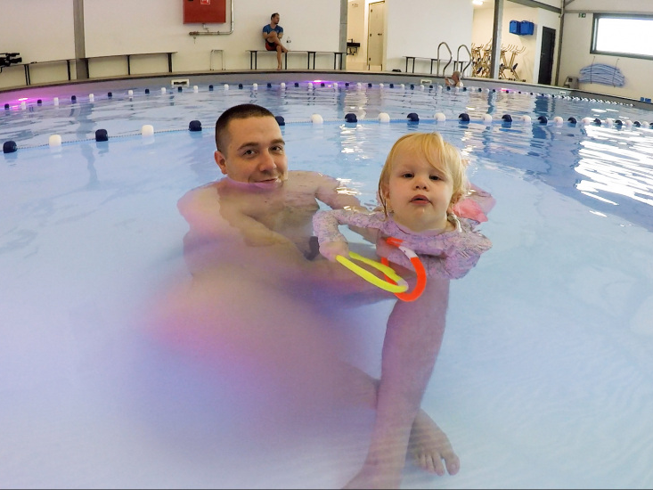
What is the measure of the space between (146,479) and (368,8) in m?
23.3

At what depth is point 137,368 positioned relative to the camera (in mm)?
2001

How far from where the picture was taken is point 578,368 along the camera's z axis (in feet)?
6.93

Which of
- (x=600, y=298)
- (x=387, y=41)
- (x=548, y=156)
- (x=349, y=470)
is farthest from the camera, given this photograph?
(x=387, y=41)

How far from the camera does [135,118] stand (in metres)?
8.88

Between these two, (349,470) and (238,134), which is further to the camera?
(238,134)

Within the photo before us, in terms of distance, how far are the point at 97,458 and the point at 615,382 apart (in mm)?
1645

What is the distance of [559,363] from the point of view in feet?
6.99

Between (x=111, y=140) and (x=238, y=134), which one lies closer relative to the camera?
(x=238, y=134)

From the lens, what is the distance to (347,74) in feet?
53.0

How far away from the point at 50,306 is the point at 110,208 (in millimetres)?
1478

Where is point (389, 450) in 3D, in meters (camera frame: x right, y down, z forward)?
(0.16, 0.51, 1.49)

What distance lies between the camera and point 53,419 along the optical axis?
177cm

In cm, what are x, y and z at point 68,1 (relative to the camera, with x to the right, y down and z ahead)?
(-592, -559, 1368)

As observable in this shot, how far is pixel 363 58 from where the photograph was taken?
23330 millimetres

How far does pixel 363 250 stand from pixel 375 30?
70.4 feet

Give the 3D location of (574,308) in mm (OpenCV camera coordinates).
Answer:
(1068, 275, 2618)

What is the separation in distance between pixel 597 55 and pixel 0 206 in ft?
74.5

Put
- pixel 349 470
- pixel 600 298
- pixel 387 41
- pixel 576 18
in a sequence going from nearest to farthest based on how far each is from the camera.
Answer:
pixel 349 470 → pixel 600 298 → pixel 387 41 → pixel 576 18

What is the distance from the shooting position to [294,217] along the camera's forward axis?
9.00 feet

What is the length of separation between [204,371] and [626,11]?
75.5 feet

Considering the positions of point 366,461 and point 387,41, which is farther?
point 387,41

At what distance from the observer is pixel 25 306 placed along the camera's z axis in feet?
8.34
